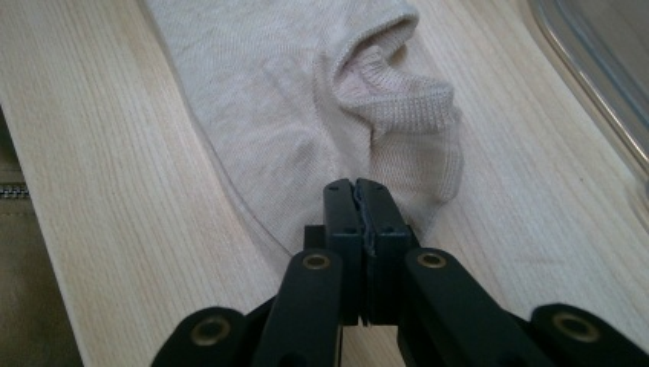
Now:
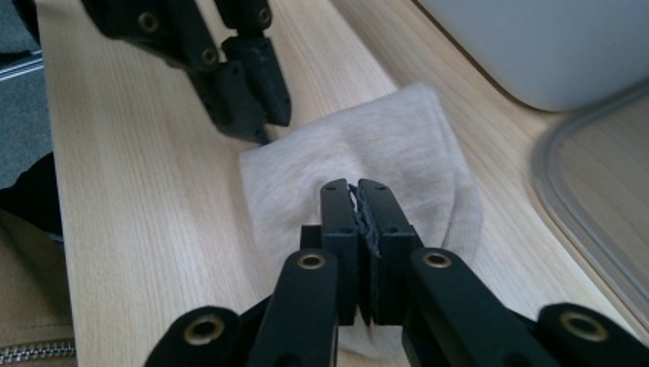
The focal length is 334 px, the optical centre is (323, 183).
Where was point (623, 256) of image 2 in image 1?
[621, 72]
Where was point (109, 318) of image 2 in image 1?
[56, 161]
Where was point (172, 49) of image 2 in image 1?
moved
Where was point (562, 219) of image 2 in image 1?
[557, 34]
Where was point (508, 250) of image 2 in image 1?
[488, 72]
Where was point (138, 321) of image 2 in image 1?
[86, 162]
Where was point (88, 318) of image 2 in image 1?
[34, 161]
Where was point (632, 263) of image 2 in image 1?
[630, 80]
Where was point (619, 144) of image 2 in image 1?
out of view
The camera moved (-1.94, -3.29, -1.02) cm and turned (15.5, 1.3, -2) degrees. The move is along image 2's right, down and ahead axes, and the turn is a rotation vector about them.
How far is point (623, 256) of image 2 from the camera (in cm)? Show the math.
In image 1: (621, 72)
Lens distortion: small
Without the rotation = (621, 72) rotated by (-15.5, -1.3, 2) degrees = (597, 177)
Disparity in y = 177 - 256 = -79 px
Pixels from centre = 177 - 183 = -6 px
Depth = (focal length * move down - pixels from centre * move ahead) / disparity = (334 * (-3.29) - (-6) * (-1.02)) / (-79) = (-1098.86 - 6.12) / (-79) = -1104.98 / (-79) = 14.0 cm
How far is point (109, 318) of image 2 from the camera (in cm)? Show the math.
In image 1: (56, 161)
Lens distortion: small
Without the rotation = (56, 161) rotated by (-15.5, -1.3, 2) degrees = (38, 243)
Disparity in y = 243 - 318 = -75 px
Pixels from centre = 243 - 183 = 60 px
Depth = (focal length * move down - pixels from centre * move ahead) / disparity = (334 * (-3.29) - 60 * (-1.02)) / (-75) = (-1098.86 - (-61.2)) / (-75) = -1037.66 / (-75) = 13.8 cm
